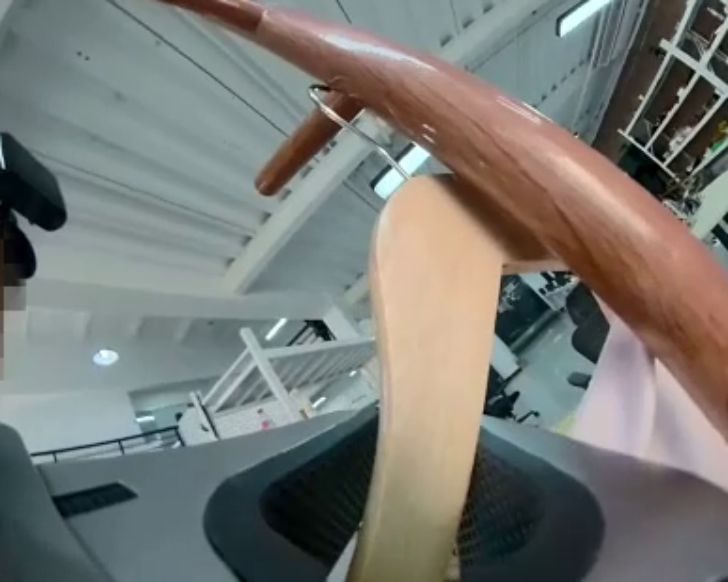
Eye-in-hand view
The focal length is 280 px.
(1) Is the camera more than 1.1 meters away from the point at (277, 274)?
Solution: yes
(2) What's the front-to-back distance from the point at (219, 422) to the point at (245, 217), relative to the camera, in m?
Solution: Roughly 0.44 meters farther from the camera.
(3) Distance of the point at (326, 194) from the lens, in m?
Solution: The depth is 1.96 meters.
